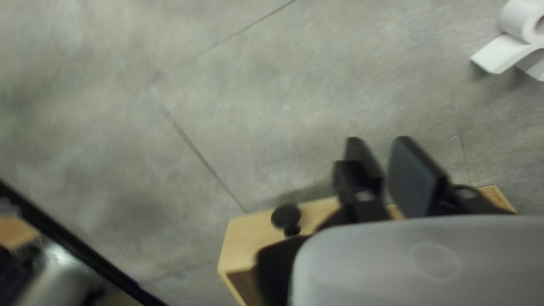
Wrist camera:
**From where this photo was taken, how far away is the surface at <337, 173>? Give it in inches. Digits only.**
5.6

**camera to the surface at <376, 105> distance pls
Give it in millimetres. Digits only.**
351

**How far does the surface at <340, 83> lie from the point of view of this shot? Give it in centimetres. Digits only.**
33.8

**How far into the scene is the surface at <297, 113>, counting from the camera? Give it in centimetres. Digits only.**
36.5

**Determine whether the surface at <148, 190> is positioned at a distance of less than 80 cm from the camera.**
yes

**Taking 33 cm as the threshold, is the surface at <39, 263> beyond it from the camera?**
yes

